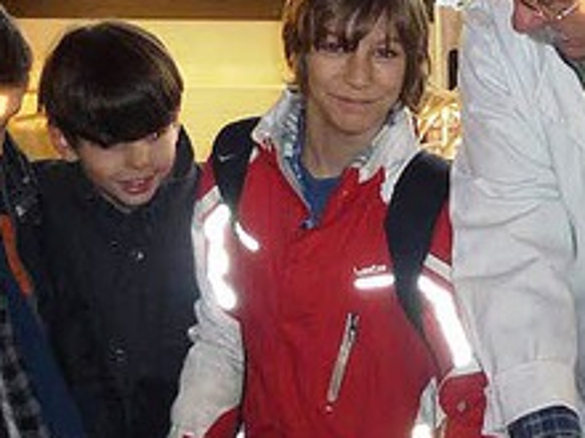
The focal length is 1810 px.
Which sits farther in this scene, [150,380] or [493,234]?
[150,380]

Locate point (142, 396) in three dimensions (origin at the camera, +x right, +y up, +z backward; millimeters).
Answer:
(-203, -241, -2444)

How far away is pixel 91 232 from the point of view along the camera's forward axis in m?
2.41

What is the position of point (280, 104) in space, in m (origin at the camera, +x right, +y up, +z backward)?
(-0.01, 0.14, -2.30)

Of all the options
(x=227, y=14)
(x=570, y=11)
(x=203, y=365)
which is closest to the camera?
(x=570, y=11)

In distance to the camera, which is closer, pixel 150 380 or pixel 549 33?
pixel 549 33

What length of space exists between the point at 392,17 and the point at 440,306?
1.27ft

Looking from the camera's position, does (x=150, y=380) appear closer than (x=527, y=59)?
No

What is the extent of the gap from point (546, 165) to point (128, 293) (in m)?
0.65

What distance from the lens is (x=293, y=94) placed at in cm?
230

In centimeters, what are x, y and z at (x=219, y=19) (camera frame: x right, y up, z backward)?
(-22, 60, -546)

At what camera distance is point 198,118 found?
537cm

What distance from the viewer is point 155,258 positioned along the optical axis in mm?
2423

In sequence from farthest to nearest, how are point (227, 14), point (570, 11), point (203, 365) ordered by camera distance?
point (227, 14), point (203, 365), point (570, 11)

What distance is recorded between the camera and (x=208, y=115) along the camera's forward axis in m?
5.37

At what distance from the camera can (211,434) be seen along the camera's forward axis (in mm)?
2337

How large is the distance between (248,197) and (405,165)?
212 mm

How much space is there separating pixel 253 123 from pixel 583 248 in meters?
0.50

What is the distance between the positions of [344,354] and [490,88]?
37 centimetres

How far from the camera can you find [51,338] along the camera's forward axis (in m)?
2.40

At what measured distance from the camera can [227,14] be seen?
5458 mm

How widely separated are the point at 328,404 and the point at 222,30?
3.38 meters

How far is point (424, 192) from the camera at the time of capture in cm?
216
